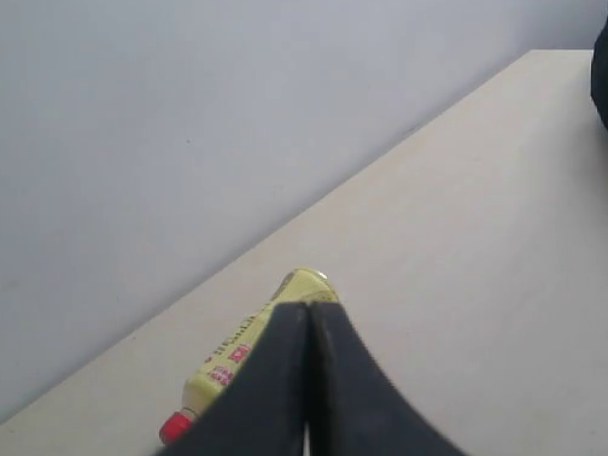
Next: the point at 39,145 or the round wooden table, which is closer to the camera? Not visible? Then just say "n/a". n/a
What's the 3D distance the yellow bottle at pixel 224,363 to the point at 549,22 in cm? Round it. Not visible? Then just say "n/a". 91 cm.
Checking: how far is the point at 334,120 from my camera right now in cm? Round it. 83 cm.
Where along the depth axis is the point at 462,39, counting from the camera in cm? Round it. 94 cm.
